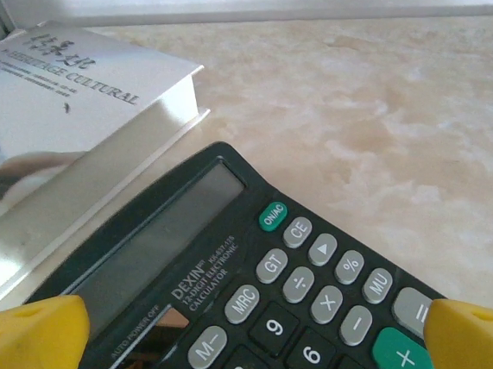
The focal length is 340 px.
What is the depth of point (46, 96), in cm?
22.0
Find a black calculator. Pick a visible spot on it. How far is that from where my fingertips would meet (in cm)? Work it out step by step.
Where the fingertips would meet: pixel (255, 315), depth ≈ 9.4 cm
Black calculator: pixel (266, 301), depth ≈ 14.1 cm
Ahead = object depth − fingertip depth = 14.1 − 9.4 = 4.7 cm
Right of the fingertips ≈ 0.5 cm
Down from the fingertips ≈ 1.1 cm
Total distance = √(ahead² + right² + down²) = √(4.7² + 0.5² + 1.1²) = 4.9 cm
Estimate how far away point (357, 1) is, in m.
0.380
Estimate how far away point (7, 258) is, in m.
0.167
